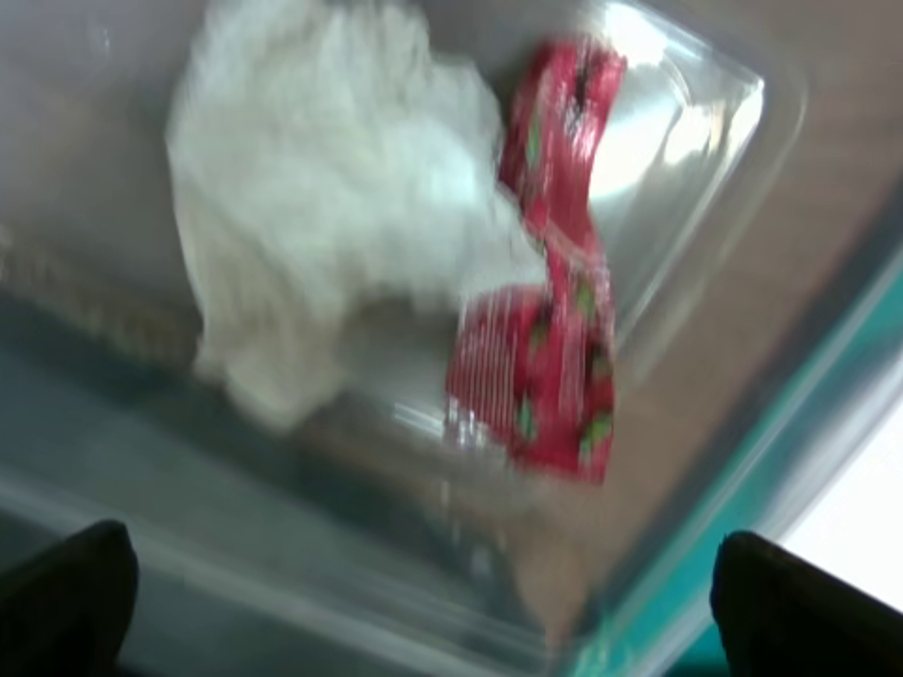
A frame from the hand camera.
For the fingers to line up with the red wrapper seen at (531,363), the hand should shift 3.4 centimetres to the right.
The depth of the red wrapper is 19.4 centimetres.
